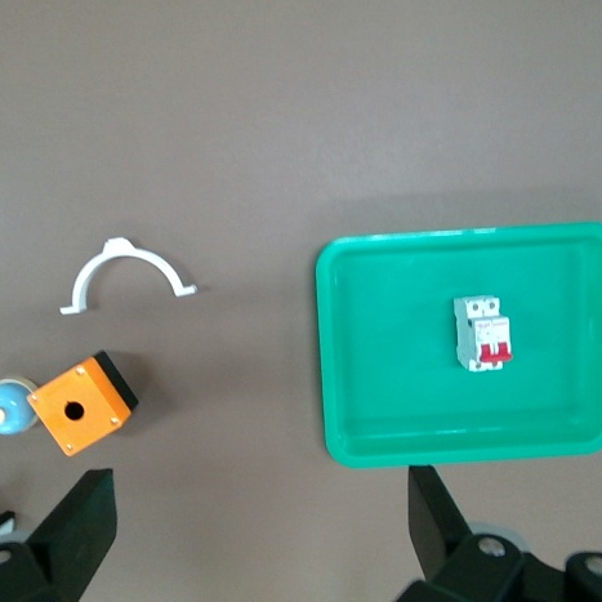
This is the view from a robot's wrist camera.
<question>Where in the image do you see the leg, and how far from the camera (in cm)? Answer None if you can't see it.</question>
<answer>None</answer>
<question>How far must you still advance to be level with the tray at (368, 409), in cm? Roughly is fine. Answer None if you can't see it.</question>
<answer>41</answer>
